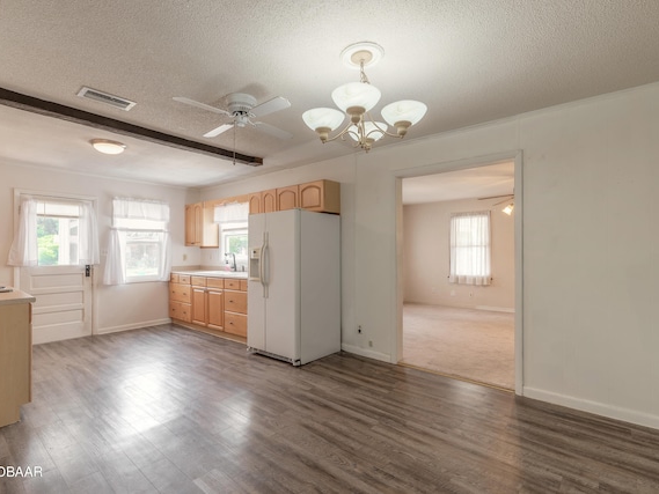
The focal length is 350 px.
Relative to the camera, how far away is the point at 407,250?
9.16m

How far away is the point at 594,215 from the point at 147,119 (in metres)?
3.98

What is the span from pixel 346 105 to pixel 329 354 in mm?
3195

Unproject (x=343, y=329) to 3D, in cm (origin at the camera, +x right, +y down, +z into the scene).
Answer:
(17, 106, 446)

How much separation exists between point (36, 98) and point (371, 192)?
3.27 m

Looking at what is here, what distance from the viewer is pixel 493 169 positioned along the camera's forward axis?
210 inches

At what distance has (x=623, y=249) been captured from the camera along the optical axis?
273 cm

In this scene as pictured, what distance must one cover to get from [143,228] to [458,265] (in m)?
6.70

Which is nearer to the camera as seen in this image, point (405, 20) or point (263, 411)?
point (405, 20)

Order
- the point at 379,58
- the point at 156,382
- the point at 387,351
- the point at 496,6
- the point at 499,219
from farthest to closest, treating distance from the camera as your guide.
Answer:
the point at 499,219, the point at 387,351, the point at 156,382, the point at 379,58, the point at 496,6

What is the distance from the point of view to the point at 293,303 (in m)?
3.93

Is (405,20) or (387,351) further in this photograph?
(387,351)

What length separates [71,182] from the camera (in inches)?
204

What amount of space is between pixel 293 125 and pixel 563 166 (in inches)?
94.9

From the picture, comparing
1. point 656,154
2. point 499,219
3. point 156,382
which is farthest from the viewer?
point 499,219

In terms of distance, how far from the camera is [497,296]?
763 cm

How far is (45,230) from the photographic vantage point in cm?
498

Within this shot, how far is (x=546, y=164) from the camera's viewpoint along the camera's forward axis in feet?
10.1

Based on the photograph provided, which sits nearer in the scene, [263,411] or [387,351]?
[263,411]

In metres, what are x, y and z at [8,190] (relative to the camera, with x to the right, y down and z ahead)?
(-4.40, -0.78, 4.64)

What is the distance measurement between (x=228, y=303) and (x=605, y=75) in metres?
4.71

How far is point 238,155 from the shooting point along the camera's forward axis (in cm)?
445

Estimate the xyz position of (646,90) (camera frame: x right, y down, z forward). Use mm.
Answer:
(2354, -1161, 2634)
